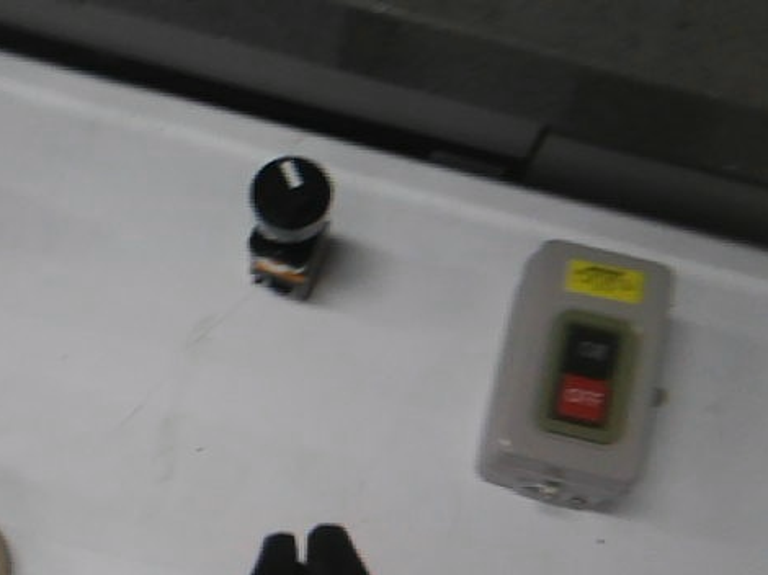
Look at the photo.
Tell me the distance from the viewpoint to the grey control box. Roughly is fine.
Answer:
32 cm
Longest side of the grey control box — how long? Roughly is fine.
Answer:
11 cm
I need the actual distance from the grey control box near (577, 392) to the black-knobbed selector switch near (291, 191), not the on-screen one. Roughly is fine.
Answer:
14 cm
